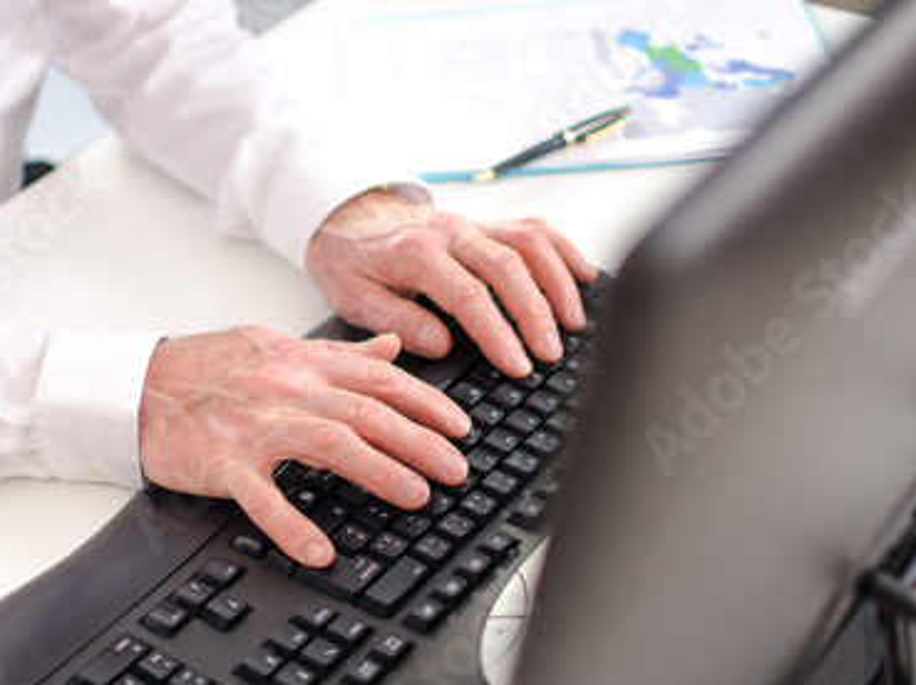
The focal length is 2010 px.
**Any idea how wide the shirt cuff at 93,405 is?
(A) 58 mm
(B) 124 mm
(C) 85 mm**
A

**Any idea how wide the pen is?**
9 mm

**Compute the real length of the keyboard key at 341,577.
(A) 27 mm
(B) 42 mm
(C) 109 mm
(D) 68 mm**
B

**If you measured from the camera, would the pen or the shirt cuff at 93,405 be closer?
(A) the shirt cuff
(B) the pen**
A

